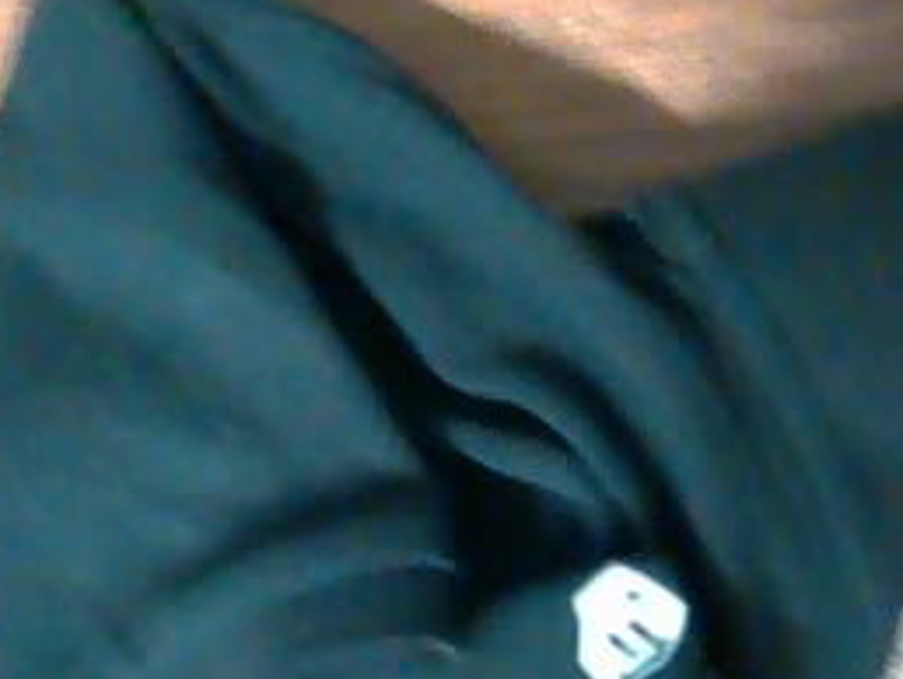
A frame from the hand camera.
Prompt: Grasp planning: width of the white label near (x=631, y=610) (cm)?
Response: 2.1 centimetres.

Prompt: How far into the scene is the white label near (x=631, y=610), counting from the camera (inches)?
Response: 7.6 inches.

